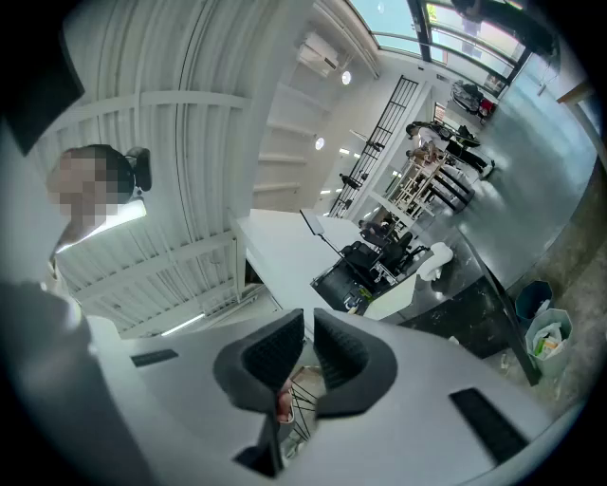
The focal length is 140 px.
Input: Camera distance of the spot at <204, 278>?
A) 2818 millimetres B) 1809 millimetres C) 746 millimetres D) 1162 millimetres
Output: A)
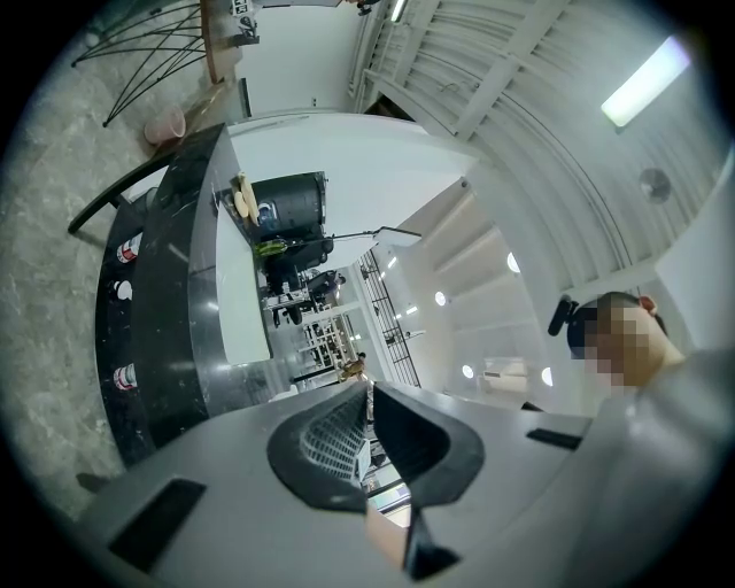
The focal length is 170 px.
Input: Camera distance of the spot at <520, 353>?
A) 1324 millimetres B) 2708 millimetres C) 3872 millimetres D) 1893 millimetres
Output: C)
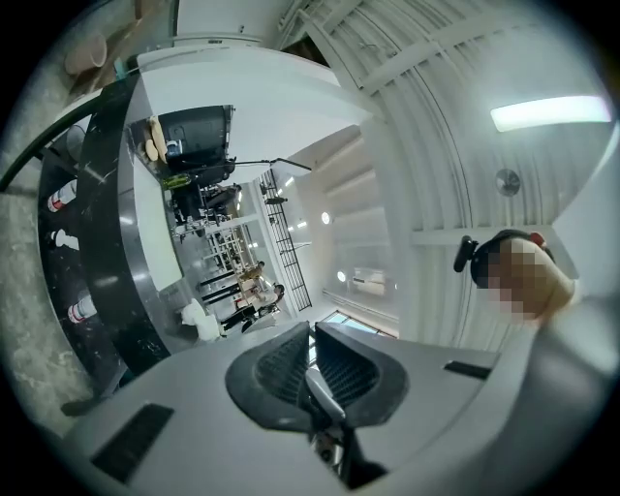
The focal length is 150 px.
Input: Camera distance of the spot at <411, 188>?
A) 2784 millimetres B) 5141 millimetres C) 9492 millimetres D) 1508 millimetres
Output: D)
